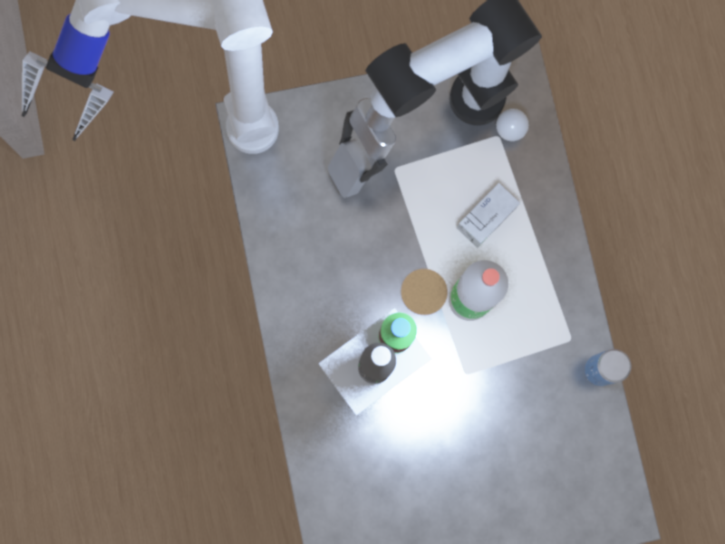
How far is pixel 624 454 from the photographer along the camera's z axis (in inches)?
92.78

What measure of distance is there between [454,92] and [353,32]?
110.0cm

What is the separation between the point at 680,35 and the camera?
348.6 cm

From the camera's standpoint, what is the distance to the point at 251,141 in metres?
2.398

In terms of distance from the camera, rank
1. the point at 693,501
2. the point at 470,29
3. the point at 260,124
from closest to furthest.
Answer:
1. the point at 470,29
2. the point at 260,124
3. the point at 693,501

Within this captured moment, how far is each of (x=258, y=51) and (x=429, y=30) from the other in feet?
5.274

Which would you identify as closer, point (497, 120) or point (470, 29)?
point (470, 29)

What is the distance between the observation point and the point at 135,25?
3.435 metres

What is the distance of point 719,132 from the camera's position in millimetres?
3442

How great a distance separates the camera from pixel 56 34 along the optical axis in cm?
342.2

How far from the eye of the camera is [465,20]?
11.388ft

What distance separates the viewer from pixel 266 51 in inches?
135.26

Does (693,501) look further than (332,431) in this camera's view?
Yes

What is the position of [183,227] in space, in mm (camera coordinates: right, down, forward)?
(-516, -129, 3344)

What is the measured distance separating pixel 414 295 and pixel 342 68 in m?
1.243

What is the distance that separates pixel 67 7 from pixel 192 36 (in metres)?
0.381

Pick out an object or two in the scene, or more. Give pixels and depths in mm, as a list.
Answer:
- ball (512, 124): 2391 mm

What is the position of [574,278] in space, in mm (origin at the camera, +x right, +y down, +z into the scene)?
(440, 14, 2411)
